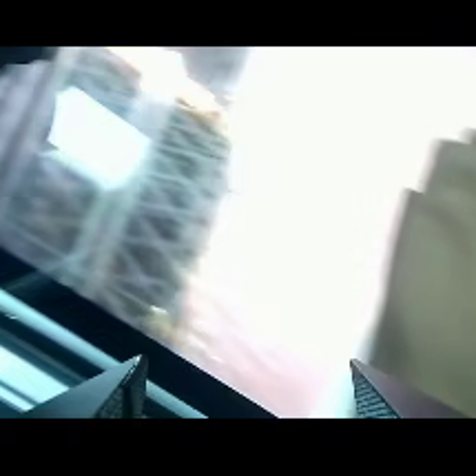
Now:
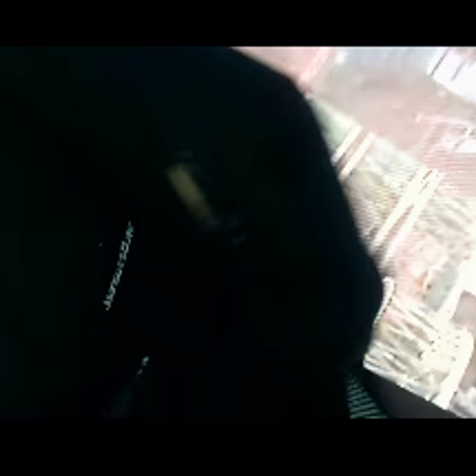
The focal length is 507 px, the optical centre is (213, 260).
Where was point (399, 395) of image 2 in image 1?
on the gripper
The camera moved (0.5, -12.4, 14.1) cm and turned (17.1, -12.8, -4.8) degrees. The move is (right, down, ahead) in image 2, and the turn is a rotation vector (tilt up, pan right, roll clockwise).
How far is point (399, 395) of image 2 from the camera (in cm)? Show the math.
Same point in image 1: it moves with the camera, so can't triangulate
Depth ≈ 15.3 cm
